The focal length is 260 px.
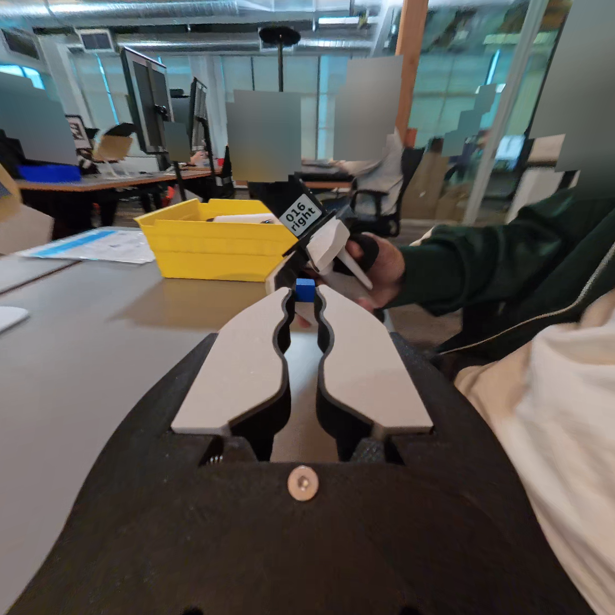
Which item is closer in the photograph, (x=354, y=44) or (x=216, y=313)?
(x=216, y=313)

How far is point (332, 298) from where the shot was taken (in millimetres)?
114

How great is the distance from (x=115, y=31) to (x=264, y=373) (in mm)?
8109

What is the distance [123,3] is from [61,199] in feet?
13.917

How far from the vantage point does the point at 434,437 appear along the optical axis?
0.062m

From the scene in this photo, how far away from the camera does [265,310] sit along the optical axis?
10.7 cm

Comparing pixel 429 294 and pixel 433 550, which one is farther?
pixel 429 294

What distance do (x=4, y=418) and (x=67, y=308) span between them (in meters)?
0.199

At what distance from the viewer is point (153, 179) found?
2389 mm

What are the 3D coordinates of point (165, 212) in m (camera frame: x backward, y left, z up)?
(-0.463, 0.253, 0.169)

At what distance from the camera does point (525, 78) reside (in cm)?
310.5

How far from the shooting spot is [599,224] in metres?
0.251

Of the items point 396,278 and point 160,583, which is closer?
point 160,583

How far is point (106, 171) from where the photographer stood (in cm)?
247.4

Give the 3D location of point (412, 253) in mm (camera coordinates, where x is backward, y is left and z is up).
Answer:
(-300, -122, 62)

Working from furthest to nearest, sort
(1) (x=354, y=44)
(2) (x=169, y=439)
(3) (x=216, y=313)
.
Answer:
(1) (x=354, y=44) → (3) (x=216, y=313) → (2) (x=169, y=439)

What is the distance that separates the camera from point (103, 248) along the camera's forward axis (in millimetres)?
586

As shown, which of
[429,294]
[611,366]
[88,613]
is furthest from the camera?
[429,294]

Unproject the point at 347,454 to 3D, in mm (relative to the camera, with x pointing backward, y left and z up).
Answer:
(-189, -30, -108)

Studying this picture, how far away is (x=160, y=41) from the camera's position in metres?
4.991

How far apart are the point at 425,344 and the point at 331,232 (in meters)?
1.466

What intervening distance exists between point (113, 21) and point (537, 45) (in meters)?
6.118

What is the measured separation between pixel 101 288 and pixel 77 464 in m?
0.325
